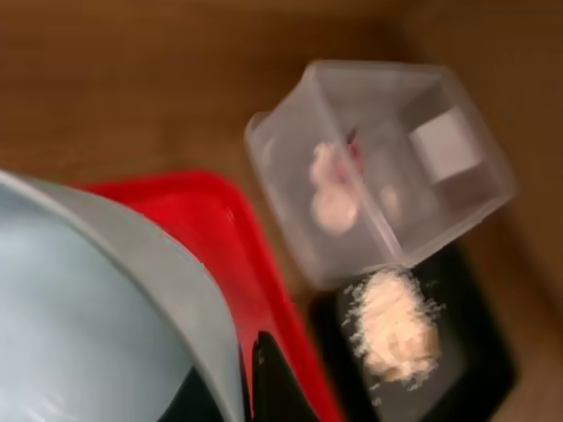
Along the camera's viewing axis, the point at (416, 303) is 47.7 cm out.
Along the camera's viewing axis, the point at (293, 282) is 37.1 cm out.
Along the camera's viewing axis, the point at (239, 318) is 31.8 cm out.
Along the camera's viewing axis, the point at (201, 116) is 37.6 cm out.
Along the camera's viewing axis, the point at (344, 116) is 49.3 cm out.
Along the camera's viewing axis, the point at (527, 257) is 76.9 cm out.
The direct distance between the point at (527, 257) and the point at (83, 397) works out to 82.4 cm.
